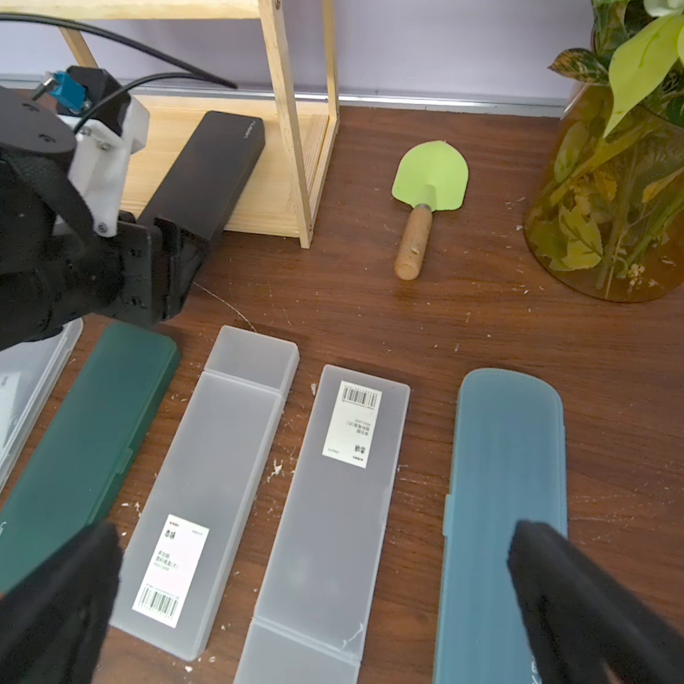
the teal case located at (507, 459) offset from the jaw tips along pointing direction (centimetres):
16.7
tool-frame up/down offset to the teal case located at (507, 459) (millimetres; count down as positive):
140
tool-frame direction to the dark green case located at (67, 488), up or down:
down
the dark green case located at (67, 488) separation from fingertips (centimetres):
30.7
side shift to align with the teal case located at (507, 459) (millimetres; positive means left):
-149
